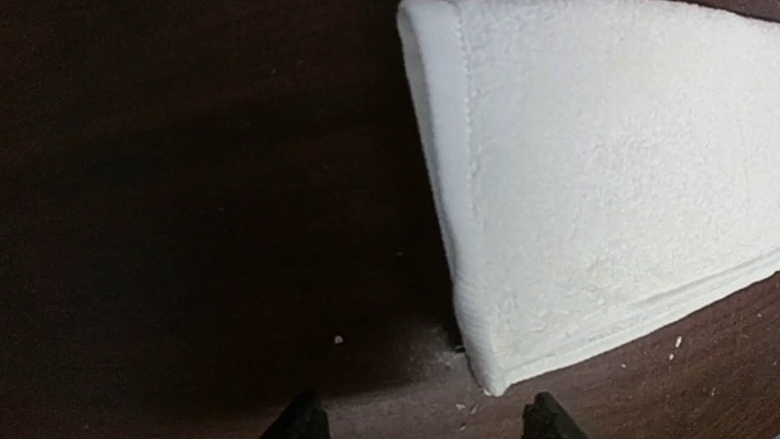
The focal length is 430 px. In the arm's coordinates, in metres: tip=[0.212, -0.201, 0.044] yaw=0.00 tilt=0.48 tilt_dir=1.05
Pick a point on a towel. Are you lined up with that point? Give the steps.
Towel: at (622, 145)
Going straight down, the gripper lands at: (397, 358)
Offset right in the picture ≈ 0.078 m
Offset up in the picture ≈ 0.068 m
Picture right, in the arm's axes = (cos(yaw), sin(yaw)) = (cos(0.00), sin(0.00)) = (1.000, 0.000)
Picture up, in the arm's axes = (-sin(yaw), cos(yaw)) = (0.000, 1.000)
Move = offset right · picture right + offset up · picture up = 0.078 · (1.000, 0.000) + 0.068 · (0.000, 1.000) = (0.078, 0.068) m
Target = tip + move = (0.212, -0.201) + (0.078, 0.068) = (0.290, -0.133) m
Distance to move = √(0.078² + 0.068²) = 0.103 m
Lined up (within 0.02 m)? 0.103 ≥ 0.02, so no
